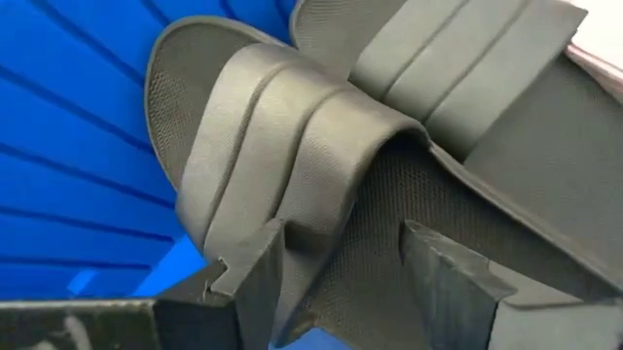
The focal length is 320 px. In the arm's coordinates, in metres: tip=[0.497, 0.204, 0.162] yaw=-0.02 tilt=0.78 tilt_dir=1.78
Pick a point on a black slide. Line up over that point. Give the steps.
Black slide: pixel (293, 146)
Where the gripper would land: (343, 232)
Gap right in the picture ≈ -0.014 m
Gap up in the picture ≈ 0.026 m
Picture right, in the arm's axes = (cos(yaw), sin(yaw)) = (cos(-0.02), sin(-0.02)) = (1.000, -0.020)
Picture up, in the arm's axes = (-sin(yaw), cos(yaw)) = (0.020, 1.000)
Move = gap right × picture right + gap up × picture up = -0.014 × (1.000, -0.020) + 0.026 × (0.020, 1.000) = (-0.013, 0.026) m
New position = tip + move = (0.497, 0.204) + (-0.013, 0.026) = (0.484, 0.230) m
Length of the move = √((-0.013)² + 0.026²) = 0.029 m
Already lined up (within 0.02 m)? 0.029 ≥ 0.02, so no
